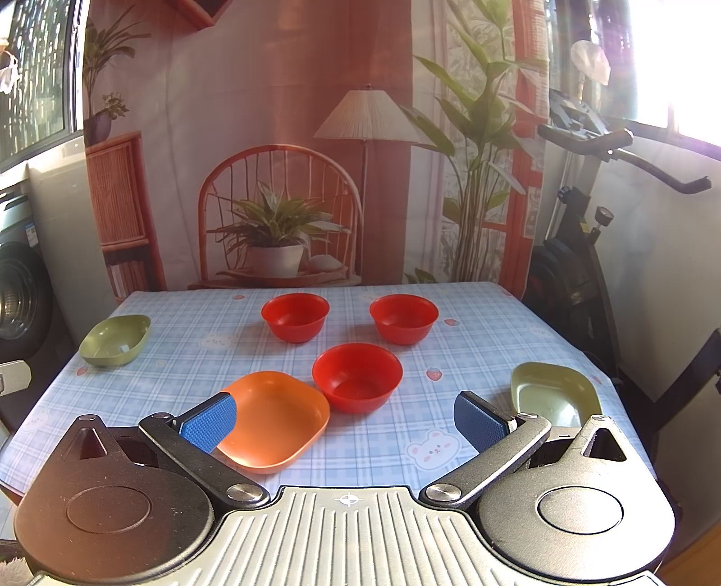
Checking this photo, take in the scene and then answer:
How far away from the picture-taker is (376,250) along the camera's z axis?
0.867 meters

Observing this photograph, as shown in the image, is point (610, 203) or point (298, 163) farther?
point (610, 203)

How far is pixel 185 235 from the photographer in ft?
2.608

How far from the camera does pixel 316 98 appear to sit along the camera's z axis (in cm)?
65.0

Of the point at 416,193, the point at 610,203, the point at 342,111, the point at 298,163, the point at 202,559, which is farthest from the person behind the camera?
the point at 610,203

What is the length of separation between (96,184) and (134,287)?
1.062 ft

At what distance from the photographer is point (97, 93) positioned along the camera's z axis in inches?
21.79

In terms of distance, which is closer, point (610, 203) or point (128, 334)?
point (128, 334)

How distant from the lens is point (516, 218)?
0.820m

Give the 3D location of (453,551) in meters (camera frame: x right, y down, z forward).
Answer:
(0.017, 0.037, 0.041)

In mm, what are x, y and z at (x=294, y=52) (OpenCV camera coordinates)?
(-113, -594, 586)

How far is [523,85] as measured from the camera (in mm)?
629

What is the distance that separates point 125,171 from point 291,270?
53.3 cm

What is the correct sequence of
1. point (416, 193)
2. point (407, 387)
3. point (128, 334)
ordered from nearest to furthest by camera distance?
1. point (407, 387)
2. point (128, 334)
3. point (416, 193)

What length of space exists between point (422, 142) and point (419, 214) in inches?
7.34

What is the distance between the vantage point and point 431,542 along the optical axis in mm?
44

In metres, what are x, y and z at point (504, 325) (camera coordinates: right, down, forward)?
(0.316, 0.020, 0.619)

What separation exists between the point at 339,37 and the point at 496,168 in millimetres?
508

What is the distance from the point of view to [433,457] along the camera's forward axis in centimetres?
37.1

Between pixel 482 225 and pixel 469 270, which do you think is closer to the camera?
pixel 482 225

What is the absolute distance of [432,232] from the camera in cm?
84.5

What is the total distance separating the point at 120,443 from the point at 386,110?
0.801 metres

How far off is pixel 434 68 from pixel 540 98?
0.307m
